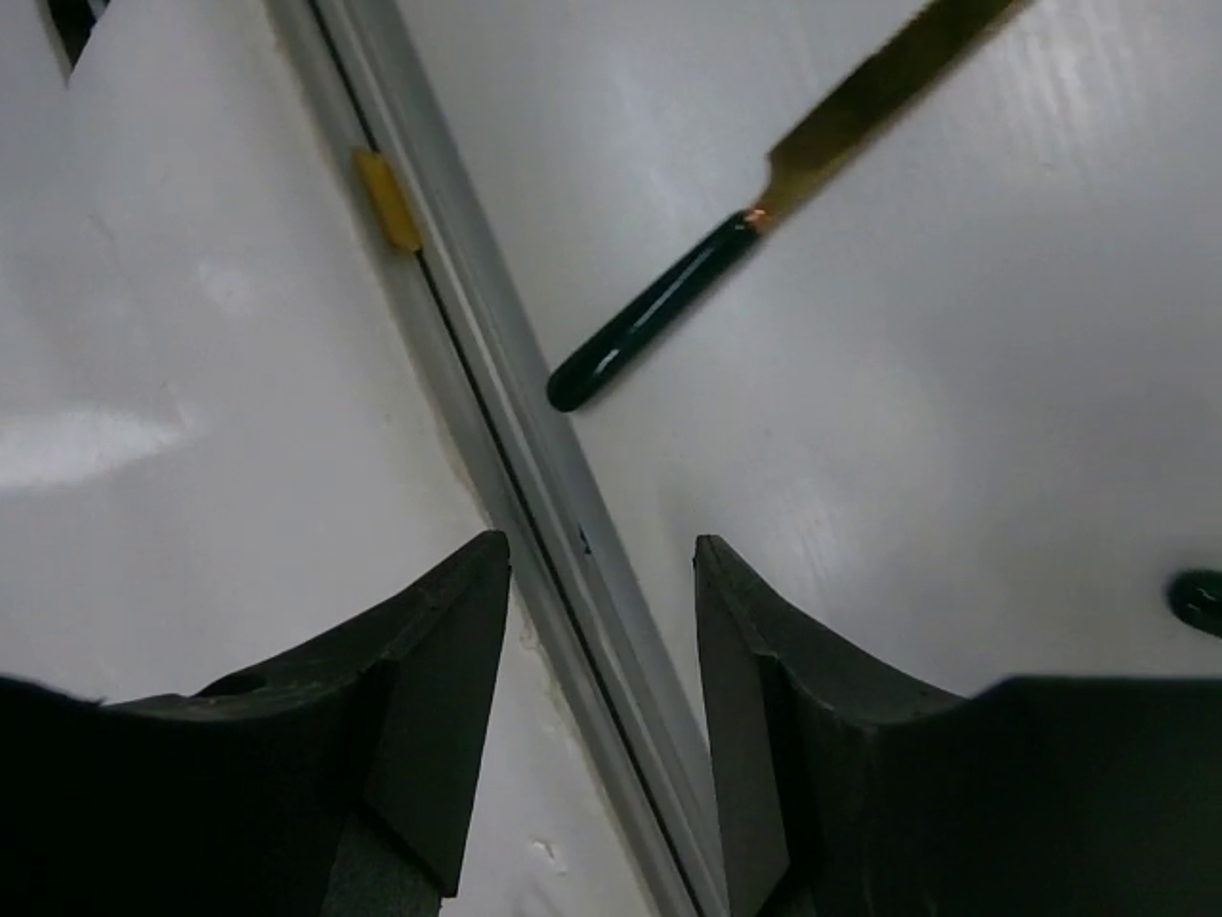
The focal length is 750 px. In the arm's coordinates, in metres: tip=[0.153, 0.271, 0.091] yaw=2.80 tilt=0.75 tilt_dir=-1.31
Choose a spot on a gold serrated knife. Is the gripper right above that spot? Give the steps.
Gold serrated knife: at (722, 253)
Going straight down, the gripper lands at: (739, 452)
Error right in the image: about -0.005 m
Error up in the image: about 0.056 m
Image right, in the arm's axes = (cos(yaw), sin(yaw)) = (cos(2.80), sin(2.80)) = (-0.942, 0.335)
Image up, in the arm's axes = (-sin(yaw), cos(yaw)) = (-0.335, -0.942)
Move = error right * image right + error up * image up = -0.005 * (-0.942, 0.335) + 0.056 * (-0.335, -0.942) = (-0.014, -0.054) m
Target = tip + move = (0.153, 0.271) + (-0.014, -0.054) = (0.139, 0.217) m
Length of the move = sqrt((-0.014)^2 + (-0.054)^2) = 0.056 m
Lined up (within 0.02 m)? 0.056 >= 0.02, so no
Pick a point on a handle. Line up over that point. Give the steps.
Handle: at (621, 339)
Going straight down, the gripper lands at: (739, 452)
Error right in the image: about -0.034 m
Error up in the image: about 0.033 m
Image right, in the arm's axes = (cos(yaw), sin(yaw)) = (cos(2.80), sin(2.80)) = (-0.942, 0.335)
Image up, in the arm's axes = (-sin(yaw), cos(yaw)) = (-0.335, -0.942)
Move = error right * image right + error up * image up = -0.034 * (-0.942, 0.335) + 0.033 * (-0.335, -0.942) = (0.021, -0.042) m
Target = tip + move = (0.153, 0.271) + (0.021, -0.042) = (0.174, 0.229) m
Length of the move = sqrt(0.021^2 + (-0.042)^2) = 0.047 m
Lined up before the move (within 0.02 m)? 0.047 >= 0.02, so no
